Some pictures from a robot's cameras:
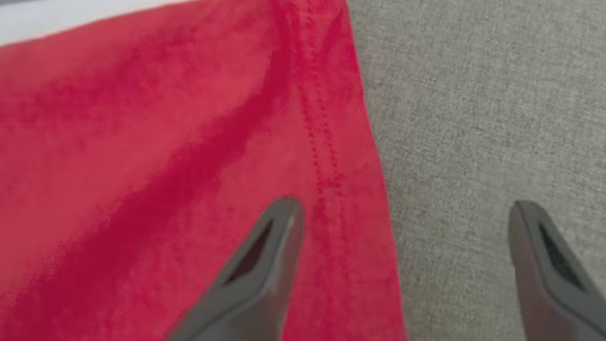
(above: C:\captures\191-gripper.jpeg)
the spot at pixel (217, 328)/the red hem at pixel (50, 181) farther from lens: the red hem at pixel (50, 181)
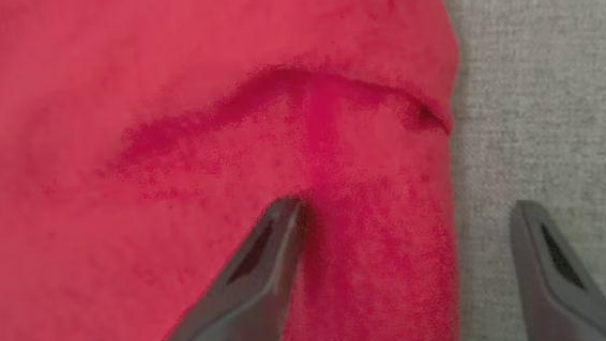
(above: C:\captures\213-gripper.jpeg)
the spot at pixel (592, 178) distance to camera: 0.100 metres
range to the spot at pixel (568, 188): 0.102 metres
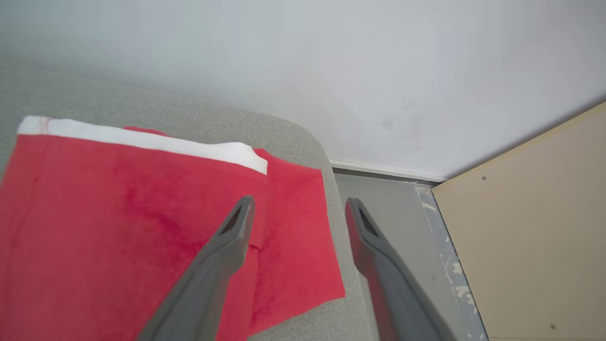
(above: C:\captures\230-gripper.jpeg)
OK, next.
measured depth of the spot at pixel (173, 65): 0.360 metres
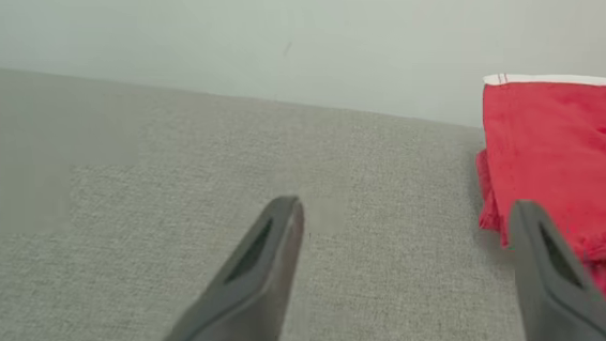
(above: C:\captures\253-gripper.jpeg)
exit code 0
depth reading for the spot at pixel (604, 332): 0.069 metres
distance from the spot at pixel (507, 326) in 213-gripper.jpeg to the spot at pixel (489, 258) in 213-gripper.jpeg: 0.014 metres
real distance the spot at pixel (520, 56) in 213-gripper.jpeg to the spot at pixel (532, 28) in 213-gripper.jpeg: 0.008 metres
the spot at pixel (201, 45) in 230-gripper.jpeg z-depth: 0.339 metres
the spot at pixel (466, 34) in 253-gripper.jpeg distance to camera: 0.587 metres
